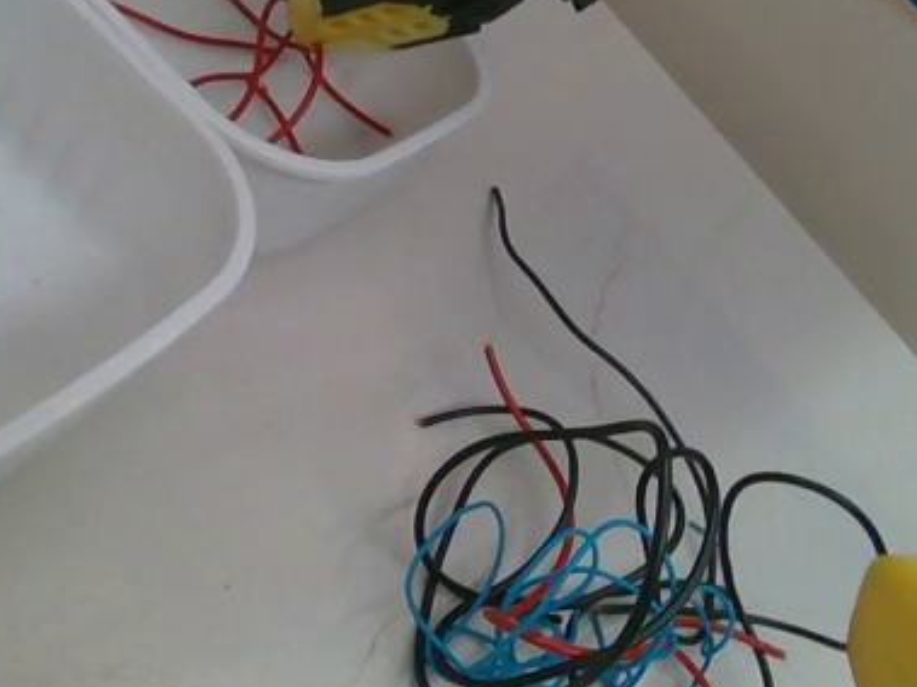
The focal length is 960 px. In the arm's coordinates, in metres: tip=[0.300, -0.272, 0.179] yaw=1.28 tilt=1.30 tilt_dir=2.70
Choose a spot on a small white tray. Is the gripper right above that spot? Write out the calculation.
Small white tray: at (417, 148)
Going straight down, the gripper lands: below the image
Error right in the image ~ 0.070 m
Error up in the image ~ 0.224 m
Image right, in the arm's axes = (cos(yaw), sin(yaw)) = (cos(1.28), sin(1.28)) = (0.287, 0.958)
Image up, in the arm's axes = (-sin(yaw), cos(yaw)) = (-0.958, 0.287)
Move = error right * image right + error up * image up = 0.070 * (0.287, 0.958) + 0.224 * (-0.958, 0.287) = (-0.195, 0.131) m
New position = tip + move = (0.300, -0.272) + (-0.195, 0.131) = (0.105, -0.141) m
Length of the move = sqrt((-0.195)**2 + 0.131**2) = 0.235 m
Lined up (within 0.02 m)? 0.235 >= 0.02, so no
